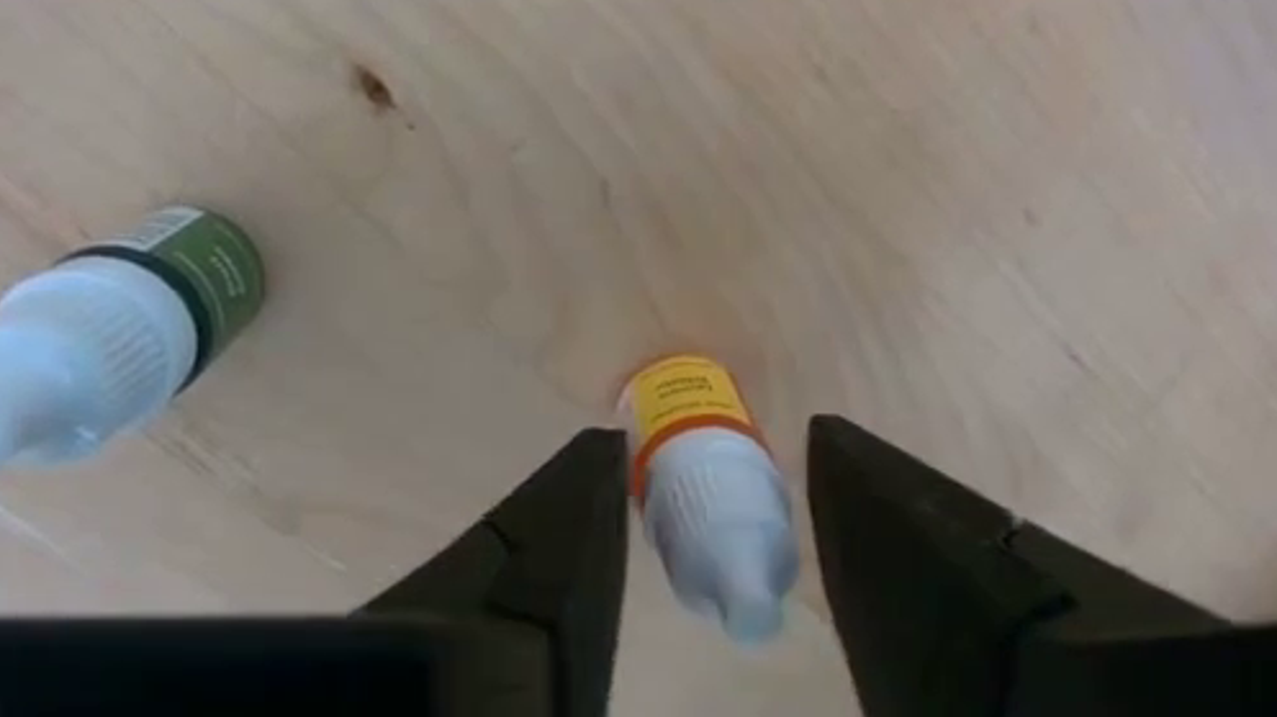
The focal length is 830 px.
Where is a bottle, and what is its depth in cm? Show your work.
Pixel: (106, 330)
Edges: (45, 269), (139, 423)
Span in the image = √((139 − 45)² + (423 − 269)²) = 180 px
Real span ≈ 1.8 cm
Distance = focal length × real span ÷ span in the image = 830 × 1.8 ÷ 180 = 8.3 cm
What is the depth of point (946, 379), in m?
0.127
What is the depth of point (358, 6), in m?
0.102
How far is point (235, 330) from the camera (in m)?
0.103
